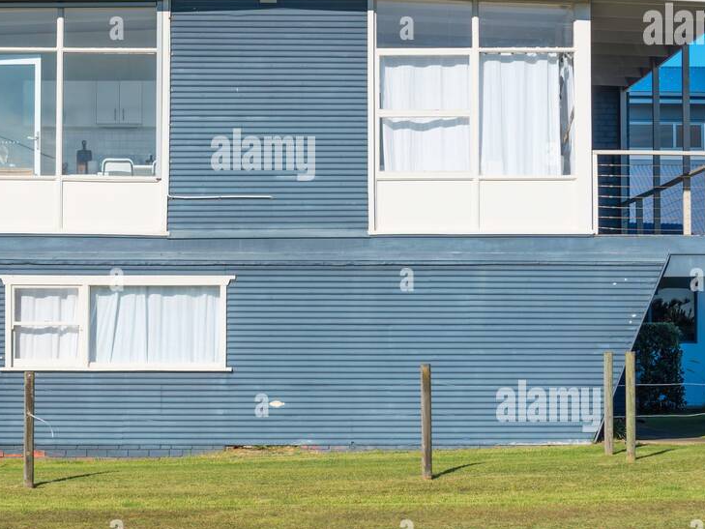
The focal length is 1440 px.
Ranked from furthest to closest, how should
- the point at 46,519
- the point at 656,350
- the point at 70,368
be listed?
the point at 656,350 → the point at 70,368 → the point at 46,519

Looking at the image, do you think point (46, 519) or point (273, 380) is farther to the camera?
point (273, 380)

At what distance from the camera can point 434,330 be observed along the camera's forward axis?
58.4 feet

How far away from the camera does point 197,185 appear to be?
17.6m

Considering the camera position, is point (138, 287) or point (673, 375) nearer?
point (138, 287)

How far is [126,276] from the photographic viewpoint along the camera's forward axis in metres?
17.6

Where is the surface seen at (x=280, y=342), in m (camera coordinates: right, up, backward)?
(-0.88, -0.96, -17.71)

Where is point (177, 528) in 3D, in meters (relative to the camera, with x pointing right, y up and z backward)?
(-1.45, -2.18, -11.93)

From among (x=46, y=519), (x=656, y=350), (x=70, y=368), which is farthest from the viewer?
(x=656, y=350)

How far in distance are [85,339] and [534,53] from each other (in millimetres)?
6633

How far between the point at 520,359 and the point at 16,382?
618cm

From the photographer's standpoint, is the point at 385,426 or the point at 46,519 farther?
the point at 385,426

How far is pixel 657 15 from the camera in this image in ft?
61.5

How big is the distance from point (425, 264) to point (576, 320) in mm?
1986

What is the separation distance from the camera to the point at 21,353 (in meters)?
17.6

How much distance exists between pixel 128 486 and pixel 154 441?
10.4ft

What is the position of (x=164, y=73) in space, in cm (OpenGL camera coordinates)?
(-232, 237, -1761)

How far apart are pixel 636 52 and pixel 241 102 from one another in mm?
6488

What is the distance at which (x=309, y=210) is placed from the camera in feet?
58.0

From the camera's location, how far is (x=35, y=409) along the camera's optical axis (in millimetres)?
17671

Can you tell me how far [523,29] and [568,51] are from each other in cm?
62

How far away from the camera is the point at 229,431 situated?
694 inches

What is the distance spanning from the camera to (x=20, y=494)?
14074 mm
